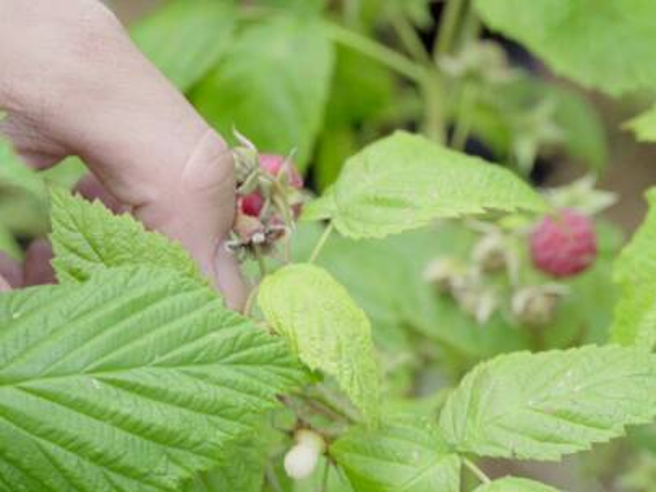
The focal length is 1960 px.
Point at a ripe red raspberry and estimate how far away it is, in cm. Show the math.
Location: (562, 243)
Opposite edges: (535, 266), (592, 222)
Span in pixels = √((592 - 535)² + (266 - 222)²) = 72 px
Physical span ≈ 1.9 cm
Depth = focal length × physical span / span in pixels = 1960 × 1.9 / 72 = 51.7 cm
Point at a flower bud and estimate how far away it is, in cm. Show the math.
Location: (536, 305)
Opposite edges: (514, 314), (566, 290)
Span in pixels = √((566 - 514)² + (314 - 290)²) = 57 px
Physical span ≈ 1.6 cm
Depth = focal length × physical span / span in pixels = 1960 × 1.6 / 57 = 55.0 cm
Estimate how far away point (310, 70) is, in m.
0.596
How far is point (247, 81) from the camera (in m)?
0.598
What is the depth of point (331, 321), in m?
0.393
